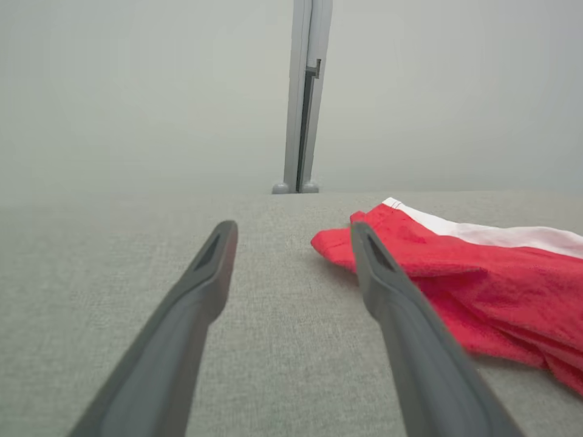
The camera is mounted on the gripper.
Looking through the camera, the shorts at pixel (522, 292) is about 18.1 centimetres away.
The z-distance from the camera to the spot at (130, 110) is 54.3 centimetres.
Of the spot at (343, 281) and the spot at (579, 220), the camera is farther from the spot at (579, 220).
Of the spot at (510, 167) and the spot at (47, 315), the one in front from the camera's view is the spot at (47, 315).
